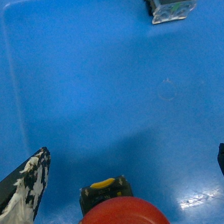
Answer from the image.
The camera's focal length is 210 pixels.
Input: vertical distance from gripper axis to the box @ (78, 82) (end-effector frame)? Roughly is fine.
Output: 1 cm up
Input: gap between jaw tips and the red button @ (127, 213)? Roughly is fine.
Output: 3 cm
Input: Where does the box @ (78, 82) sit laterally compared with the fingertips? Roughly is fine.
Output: 4 cm left
